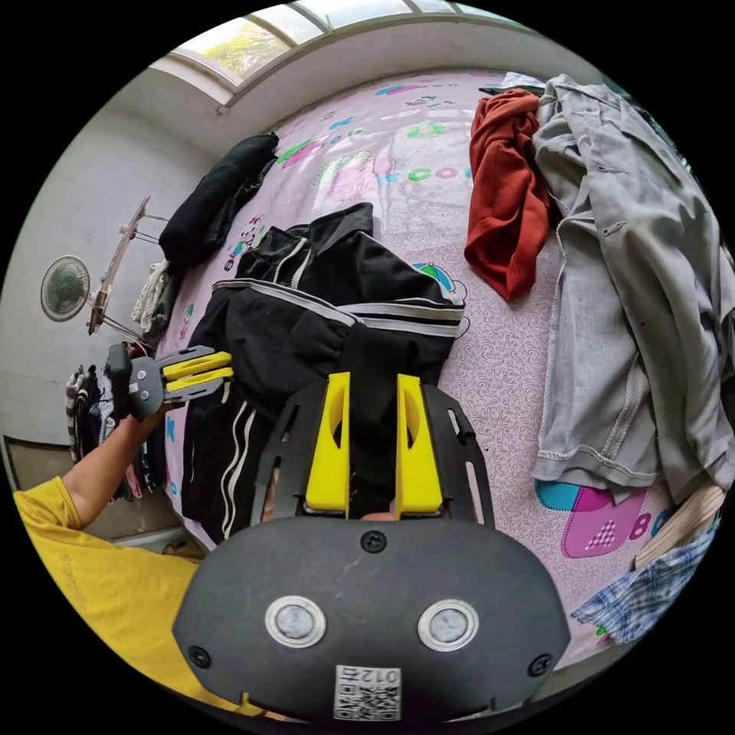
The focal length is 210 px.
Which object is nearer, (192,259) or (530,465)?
(530,465)

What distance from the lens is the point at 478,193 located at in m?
0.163

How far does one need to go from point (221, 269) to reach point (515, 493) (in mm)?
723

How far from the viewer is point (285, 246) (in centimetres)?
31.1

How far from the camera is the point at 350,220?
243 millimetres

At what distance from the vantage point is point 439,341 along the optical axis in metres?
0.188

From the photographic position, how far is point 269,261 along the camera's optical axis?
0.303 m

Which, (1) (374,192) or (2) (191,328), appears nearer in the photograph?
(1) (374,192)

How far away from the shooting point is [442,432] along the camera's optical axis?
0.269 feet

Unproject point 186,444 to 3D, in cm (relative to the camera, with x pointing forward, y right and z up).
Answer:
(38.3, -43.4, -16.7)

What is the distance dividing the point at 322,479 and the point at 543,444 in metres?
0.177

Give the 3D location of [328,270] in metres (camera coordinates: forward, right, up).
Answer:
(0.256, -0.053, 0.133)

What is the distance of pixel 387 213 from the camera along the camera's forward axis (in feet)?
0.862

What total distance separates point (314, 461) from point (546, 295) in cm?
25.6

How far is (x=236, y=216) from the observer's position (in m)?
0.497

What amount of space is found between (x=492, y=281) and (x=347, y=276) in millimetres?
167

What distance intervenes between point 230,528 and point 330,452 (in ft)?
1.229

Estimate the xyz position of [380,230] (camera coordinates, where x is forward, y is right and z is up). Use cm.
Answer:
(26.1, 1.6, 20.1)

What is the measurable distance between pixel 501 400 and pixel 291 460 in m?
0.191

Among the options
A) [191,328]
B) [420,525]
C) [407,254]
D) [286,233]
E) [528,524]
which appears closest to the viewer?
[420,525]

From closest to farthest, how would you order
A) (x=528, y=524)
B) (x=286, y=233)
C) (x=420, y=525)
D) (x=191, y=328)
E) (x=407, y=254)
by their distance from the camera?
(x=420, y=525) → (x=528, y=524) → (x=407, y=254) → (x=286, y=233) → (x=191, y=328)

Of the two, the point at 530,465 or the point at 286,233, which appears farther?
the point at 286,233

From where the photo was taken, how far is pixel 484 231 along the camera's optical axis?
0.174 meters
